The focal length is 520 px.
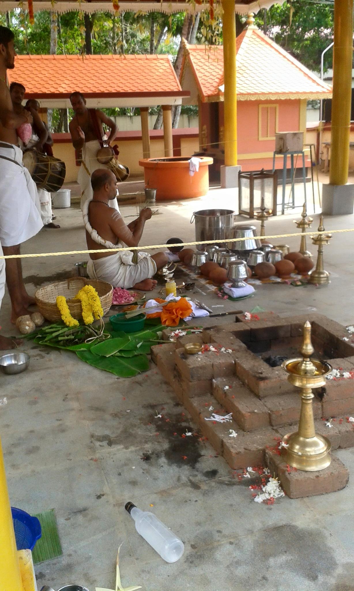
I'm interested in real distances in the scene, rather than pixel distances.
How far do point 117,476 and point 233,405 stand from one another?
0.74 m

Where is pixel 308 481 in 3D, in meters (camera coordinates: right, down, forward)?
(0.61, 0.87, 2.44)

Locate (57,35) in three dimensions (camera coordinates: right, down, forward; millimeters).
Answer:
(-4995, -10852, 21812)

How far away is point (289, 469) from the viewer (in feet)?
8.09

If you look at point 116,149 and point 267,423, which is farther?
point 116,149

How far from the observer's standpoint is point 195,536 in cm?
227

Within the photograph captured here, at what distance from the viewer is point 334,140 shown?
901cm

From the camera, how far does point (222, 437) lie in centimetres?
277

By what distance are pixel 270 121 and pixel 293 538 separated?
14.5 m

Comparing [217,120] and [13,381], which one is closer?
[13,381]

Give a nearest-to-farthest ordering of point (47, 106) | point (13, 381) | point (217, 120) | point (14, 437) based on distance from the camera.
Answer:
point (14, 437) < point (13, 381) < point (47, 106) < point (217, 120)

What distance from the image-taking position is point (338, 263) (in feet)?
20.9

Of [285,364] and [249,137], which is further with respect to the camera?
[249,137]

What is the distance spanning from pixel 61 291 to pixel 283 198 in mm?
6013

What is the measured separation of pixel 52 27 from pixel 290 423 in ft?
58.5

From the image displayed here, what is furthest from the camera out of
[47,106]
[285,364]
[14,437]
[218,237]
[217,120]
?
[217,120]

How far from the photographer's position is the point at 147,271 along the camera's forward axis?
5750mm

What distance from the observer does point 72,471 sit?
2.74m

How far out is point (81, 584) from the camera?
6.77ft

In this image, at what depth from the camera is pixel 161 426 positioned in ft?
10.2

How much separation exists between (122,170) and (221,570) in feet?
19.6

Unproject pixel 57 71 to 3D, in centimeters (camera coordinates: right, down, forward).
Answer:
(-334, -625, 1460)

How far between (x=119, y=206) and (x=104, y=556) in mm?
10383
